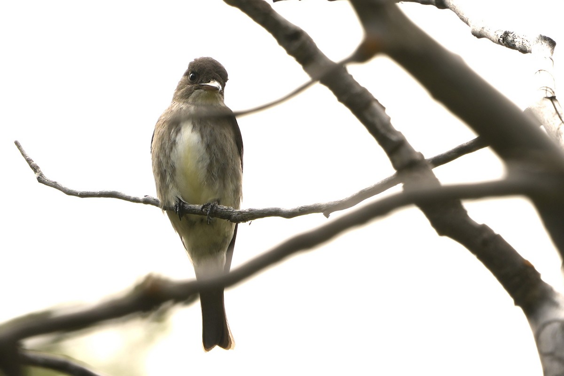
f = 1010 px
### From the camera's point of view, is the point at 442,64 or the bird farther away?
bird

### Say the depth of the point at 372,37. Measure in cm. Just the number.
30.5

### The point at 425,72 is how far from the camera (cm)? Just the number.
30.0

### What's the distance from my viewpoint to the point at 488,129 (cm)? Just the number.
30.2

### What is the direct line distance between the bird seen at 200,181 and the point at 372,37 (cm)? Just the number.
36.9

